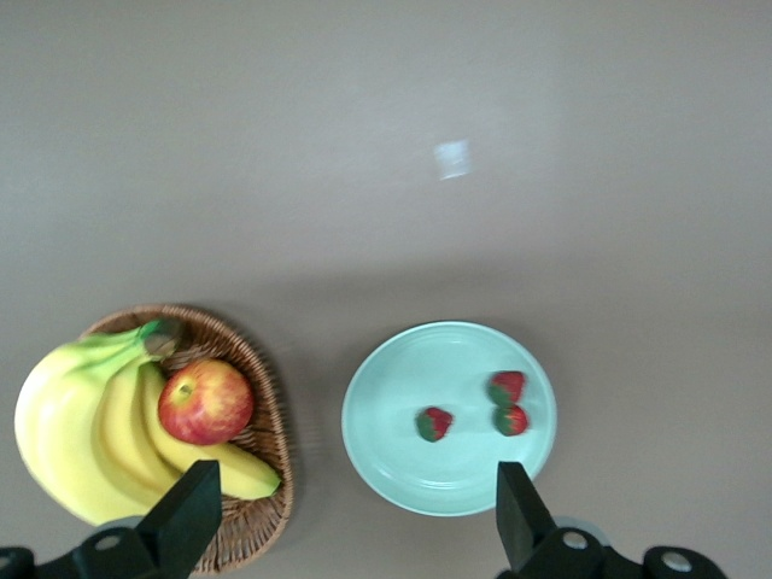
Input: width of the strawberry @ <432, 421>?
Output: Roughly 31 mm
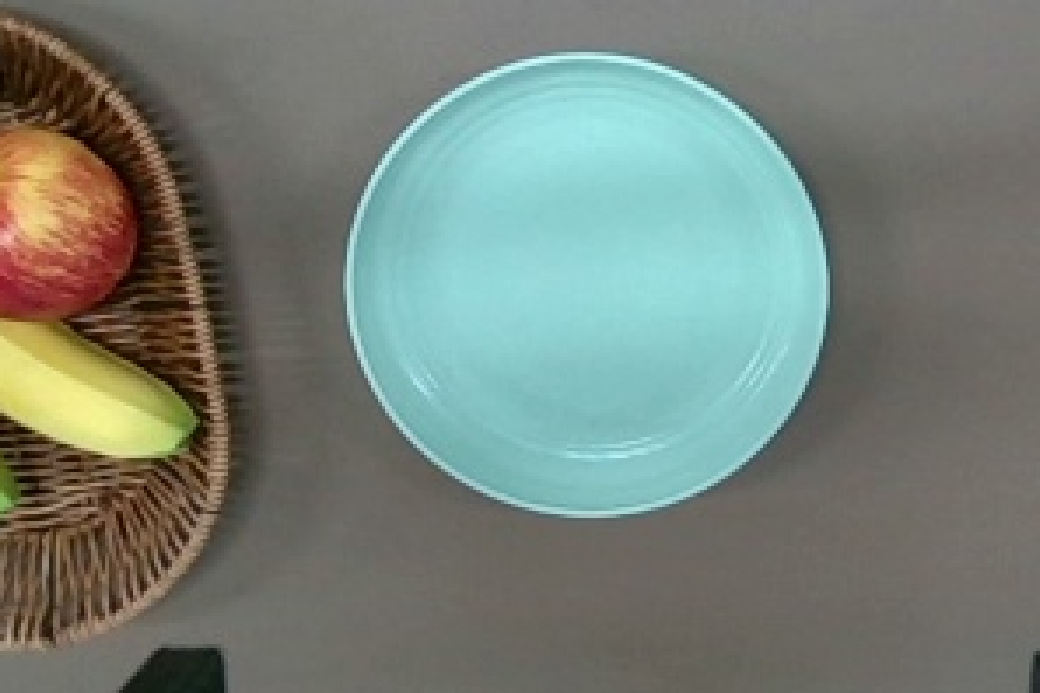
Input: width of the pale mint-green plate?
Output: Roughly 197 mm
